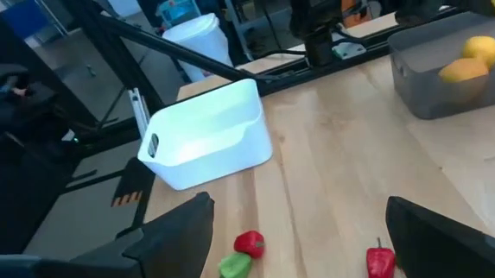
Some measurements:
Suppose the green pepper @ (235, 266) leans over sideways onto the yellow fruit @ (480, 48). Which side of the green pepper @ (235, 266) should be propped, left or right, camera's view? -> right
To put the small red pepper @ (248, 243) on the opposite side of the yellow fruit @ (480, 48) in the camera's view, should it be moved right or left? -> right
